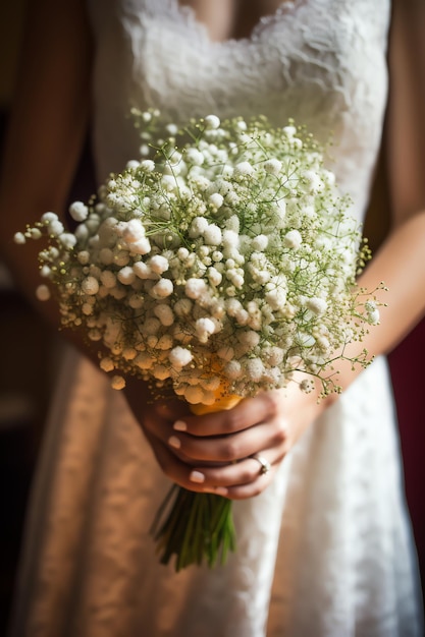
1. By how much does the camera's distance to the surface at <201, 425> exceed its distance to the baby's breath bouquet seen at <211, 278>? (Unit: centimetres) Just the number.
12.0
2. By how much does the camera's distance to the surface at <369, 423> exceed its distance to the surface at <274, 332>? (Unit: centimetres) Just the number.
26.0
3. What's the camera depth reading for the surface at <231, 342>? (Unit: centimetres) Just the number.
64.2
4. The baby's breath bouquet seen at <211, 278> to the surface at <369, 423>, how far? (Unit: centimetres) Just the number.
36.1
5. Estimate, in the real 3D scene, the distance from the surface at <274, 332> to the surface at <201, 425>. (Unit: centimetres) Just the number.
13.5
